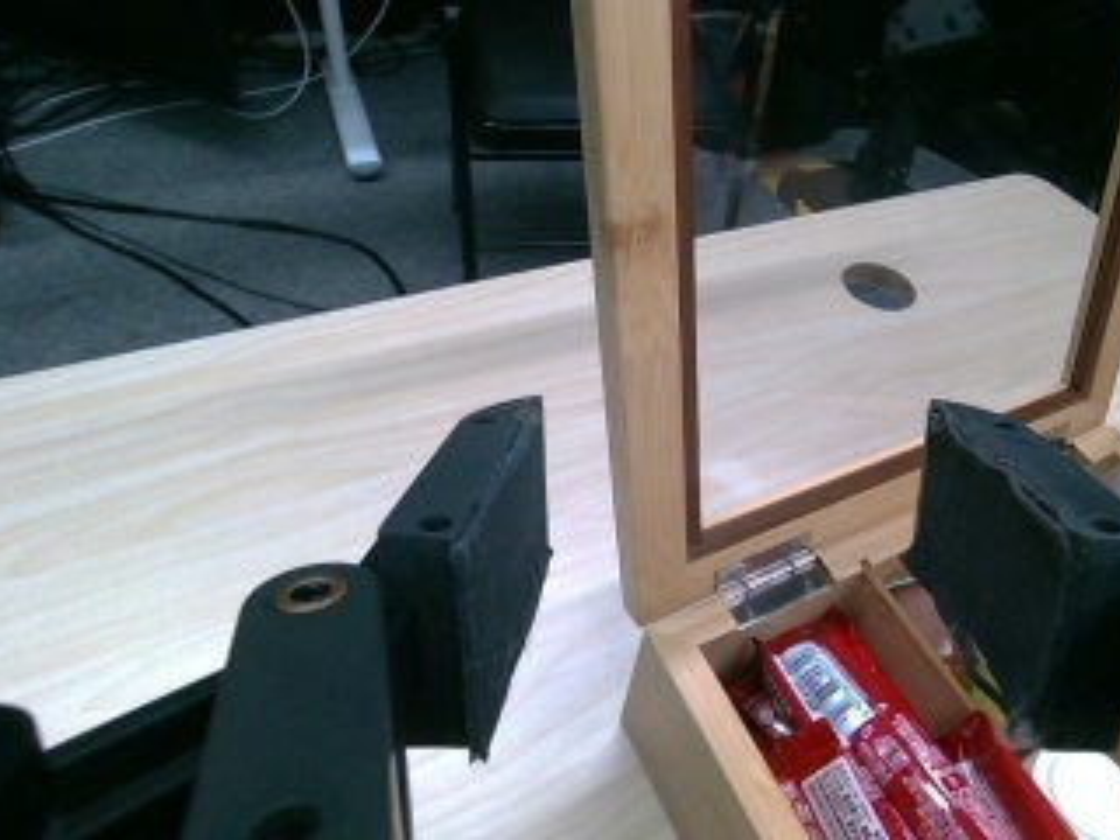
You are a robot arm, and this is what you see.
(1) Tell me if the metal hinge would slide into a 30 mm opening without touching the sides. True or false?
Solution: true
